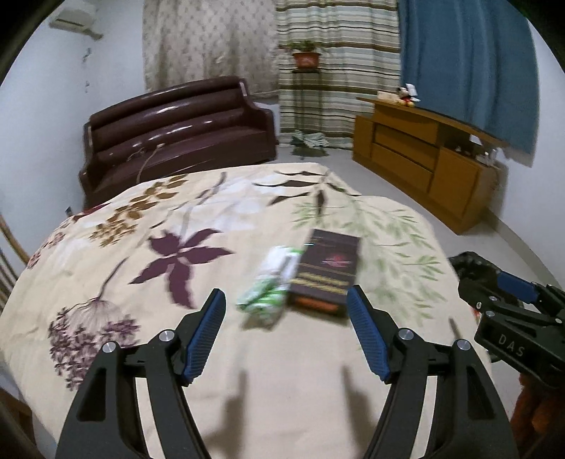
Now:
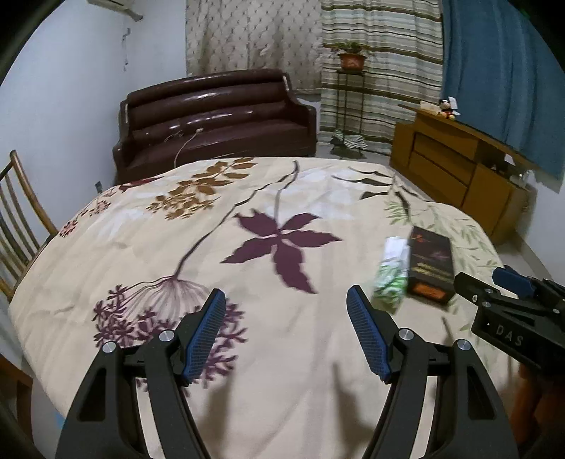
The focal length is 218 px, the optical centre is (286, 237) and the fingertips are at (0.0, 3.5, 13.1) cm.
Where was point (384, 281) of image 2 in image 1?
[248, 297]
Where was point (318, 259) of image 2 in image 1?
[204, 275]
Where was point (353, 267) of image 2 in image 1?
[237, 281]
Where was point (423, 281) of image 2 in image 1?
[303, 294]
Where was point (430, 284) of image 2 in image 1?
[313, 297]
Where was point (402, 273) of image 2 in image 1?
[279, 286]
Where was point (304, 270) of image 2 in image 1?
[189, 286]
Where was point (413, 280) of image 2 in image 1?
[292, 294]
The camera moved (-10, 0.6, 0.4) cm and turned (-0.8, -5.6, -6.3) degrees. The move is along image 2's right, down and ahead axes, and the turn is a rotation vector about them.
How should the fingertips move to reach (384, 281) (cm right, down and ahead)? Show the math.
In image 1: (248, 297)
Lens distortion: too large to triangulate
Estimated depth: about 16.5 cm
Right of the camera: about 8.2 cm
Down from the camera: about 3.7 cm
Offset = (right, down, depth) - fingertips = (8.2, 3.7, 16.5) - (0.0, 3.5, 13.1) = (8.2, 0.2, 3.4) cm
Between the fingers? no
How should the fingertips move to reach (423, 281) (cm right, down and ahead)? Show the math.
In image 1: (303, 294)
Lens distortion: too large to triangulate
Estimated depth: about 16.7 cm
Right of the camera: about 12.6 cm
Down from the camera: about 4.1 cm
Offset = (right, down, depth) - fingertips = (12.6, 4.1, 16.7) - (0.0, 3.5, 13.1) = (12.6, 0.6, 3.6) cm
Between the fingers? no
